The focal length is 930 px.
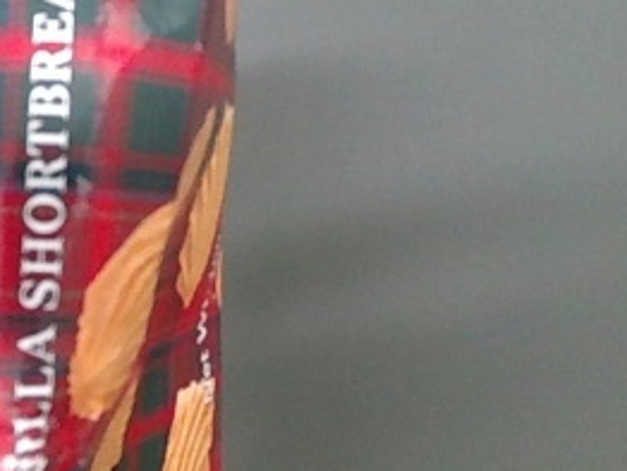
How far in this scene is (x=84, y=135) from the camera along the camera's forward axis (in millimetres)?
94

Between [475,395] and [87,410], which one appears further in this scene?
[475,395]

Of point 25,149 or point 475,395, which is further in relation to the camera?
point 475,395

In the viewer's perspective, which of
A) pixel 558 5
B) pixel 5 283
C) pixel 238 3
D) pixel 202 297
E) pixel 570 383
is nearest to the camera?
pixel 5 283

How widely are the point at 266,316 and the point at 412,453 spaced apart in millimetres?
93

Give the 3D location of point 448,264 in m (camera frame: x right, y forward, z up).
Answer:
(0.057, 0.419, -0.013)

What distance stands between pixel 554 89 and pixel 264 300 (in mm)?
153

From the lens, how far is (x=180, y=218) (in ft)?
0.334

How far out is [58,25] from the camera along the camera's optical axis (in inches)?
3.66

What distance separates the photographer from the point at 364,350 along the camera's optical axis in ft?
1.367

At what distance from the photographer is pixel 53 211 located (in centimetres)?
9.3

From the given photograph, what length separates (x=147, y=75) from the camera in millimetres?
96

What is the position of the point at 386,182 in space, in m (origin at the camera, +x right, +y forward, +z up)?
(0.029, 0.408, 0.023)

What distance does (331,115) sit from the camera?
0.398m

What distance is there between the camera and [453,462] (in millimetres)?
434

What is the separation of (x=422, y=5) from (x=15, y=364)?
1.098 feet

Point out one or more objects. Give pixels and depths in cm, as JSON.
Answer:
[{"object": "flat dark-red tartan cookie box", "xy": [89, 180], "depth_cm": 9.4}]

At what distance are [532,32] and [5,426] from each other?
0.358 metres
